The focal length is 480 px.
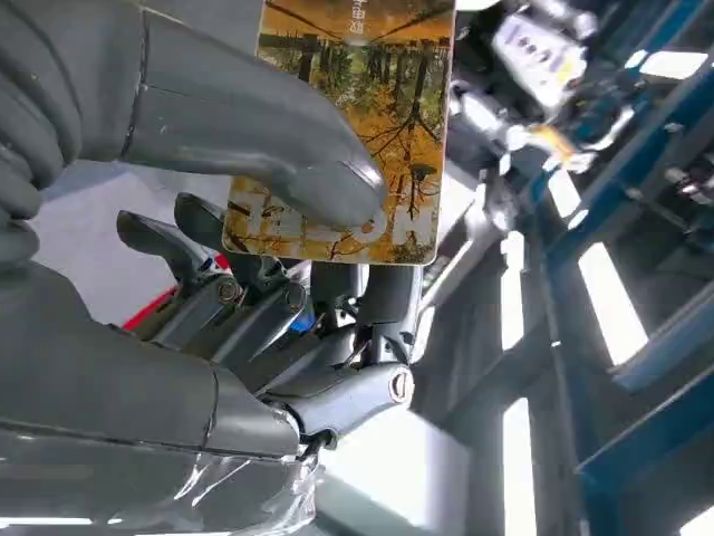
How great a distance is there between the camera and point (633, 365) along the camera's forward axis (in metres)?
2.475

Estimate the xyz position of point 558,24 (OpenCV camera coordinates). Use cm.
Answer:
(88.3, -106.7, 207.8)

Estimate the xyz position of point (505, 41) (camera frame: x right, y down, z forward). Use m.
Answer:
(0.612, -0.926, 1.955)

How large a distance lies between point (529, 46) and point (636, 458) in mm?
1952

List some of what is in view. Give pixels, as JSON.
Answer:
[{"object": "card", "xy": [355, 124]}]

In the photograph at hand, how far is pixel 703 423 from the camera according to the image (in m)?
2.082

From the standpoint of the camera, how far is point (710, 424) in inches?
81.68

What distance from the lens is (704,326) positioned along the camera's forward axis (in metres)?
2.302

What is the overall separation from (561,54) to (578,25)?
28.9 cm

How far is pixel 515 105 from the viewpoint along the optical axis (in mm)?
2055

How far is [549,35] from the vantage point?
1.969 metres

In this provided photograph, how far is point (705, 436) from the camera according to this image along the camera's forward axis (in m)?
2.087

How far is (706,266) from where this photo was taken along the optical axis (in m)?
2.912
